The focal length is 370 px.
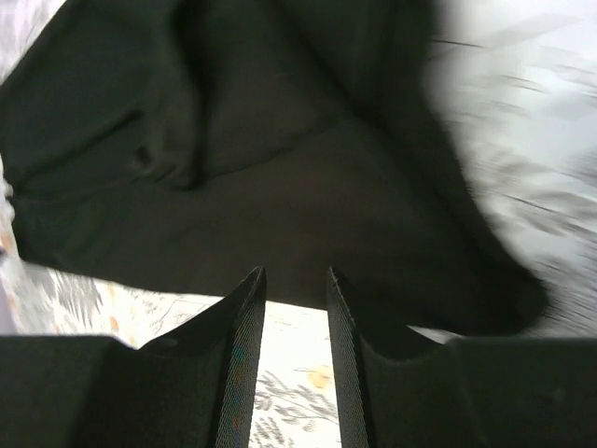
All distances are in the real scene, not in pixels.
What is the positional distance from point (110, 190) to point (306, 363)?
0.221 metres

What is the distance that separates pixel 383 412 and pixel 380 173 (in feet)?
0.368

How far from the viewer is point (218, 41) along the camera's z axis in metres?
0.191

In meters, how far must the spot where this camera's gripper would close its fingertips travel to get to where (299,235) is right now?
0.046

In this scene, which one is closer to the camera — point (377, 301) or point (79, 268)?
point (377, 301)

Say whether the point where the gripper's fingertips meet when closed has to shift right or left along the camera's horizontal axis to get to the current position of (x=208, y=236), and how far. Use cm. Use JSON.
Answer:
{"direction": "left", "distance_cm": 5.7}

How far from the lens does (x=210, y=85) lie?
0.660 feet

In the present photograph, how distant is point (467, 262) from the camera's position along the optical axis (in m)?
0.144

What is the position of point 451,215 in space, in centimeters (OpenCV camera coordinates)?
(5.9, -0.5, 14.3)

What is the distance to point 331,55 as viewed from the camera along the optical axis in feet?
0.517

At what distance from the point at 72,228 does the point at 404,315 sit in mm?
360

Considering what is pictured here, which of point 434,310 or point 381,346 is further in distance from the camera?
point 434,310

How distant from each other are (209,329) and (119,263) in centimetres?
27.7

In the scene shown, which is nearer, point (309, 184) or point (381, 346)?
point (381, 346)

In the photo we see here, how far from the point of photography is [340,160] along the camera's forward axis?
165mm

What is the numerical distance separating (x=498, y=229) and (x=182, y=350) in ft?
0.385

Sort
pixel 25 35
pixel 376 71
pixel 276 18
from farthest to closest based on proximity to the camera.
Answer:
pixel 25 35 → pixel 276 18 → pixel 376 71

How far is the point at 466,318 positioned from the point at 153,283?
9.56 inches

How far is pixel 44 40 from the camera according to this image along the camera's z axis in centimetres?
32.3

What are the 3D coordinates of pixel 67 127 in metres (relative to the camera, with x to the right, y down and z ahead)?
(-0.217, -0.095, 0.340)

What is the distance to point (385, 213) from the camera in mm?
158

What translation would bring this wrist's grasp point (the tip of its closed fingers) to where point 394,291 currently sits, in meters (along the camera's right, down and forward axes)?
(0.045, 0.010, 0.017)

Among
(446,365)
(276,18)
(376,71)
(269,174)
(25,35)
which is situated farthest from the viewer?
(25,35)

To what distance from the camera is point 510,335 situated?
139mm

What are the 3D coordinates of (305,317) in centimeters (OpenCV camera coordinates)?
(0.4, 5.0, 20.6)

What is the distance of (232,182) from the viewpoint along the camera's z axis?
21.0 centimetres

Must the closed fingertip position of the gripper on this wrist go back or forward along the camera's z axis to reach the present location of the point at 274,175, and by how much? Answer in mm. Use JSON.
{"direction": "forward", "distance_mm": 41}
